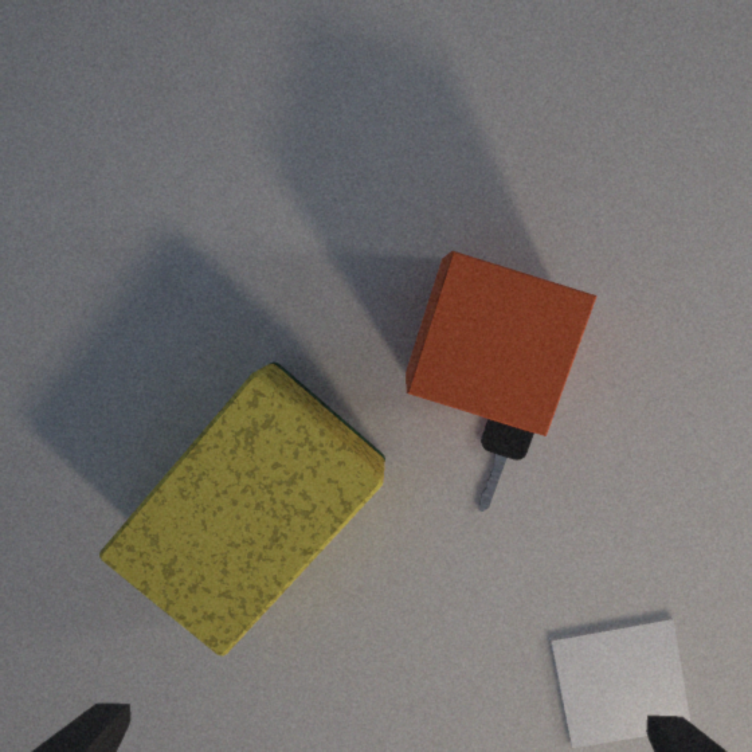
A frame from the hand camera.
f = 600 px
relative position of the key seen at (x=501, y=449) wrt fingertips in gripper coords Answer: The move is 5.3 cm to the right, 1.3 cm up and 16.8 cm forward.
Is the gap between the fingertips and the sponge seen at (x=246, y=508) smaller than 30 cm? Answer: Yes
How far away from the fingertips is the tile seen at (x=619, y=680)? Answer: That's about 23.0 cm.
